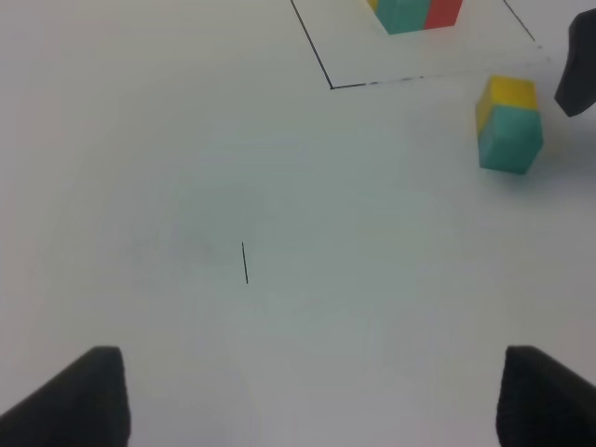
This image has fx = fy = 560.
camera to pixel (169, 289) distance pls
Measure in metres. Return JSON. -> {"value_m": 0.401}
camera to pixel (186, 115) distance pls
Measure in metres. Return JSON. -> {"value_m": 0.502}
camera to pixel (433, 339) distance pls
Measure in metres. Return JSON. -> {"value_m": 0.393}
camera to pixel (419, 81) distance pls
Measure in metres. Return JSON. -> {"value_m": 0.553}
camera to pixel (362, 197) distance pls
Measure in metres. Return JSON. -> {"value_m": 0.463}
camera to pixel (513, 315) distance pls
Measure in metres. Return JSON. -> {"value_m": 0.410}
